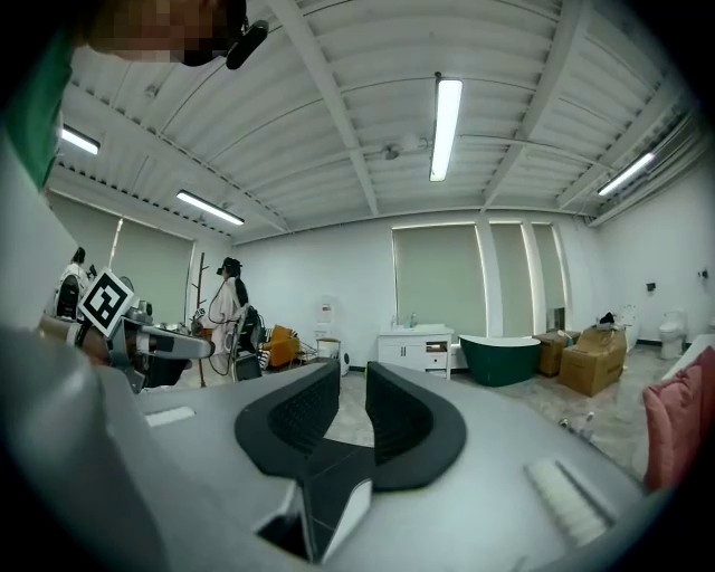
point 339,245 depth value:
3.177m.
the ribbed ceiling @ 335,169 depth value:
1.973m.
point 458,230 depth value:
2.646m.
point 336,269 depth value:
3.106m.
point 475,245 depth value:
2.529m.
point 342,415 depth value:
1.474m.
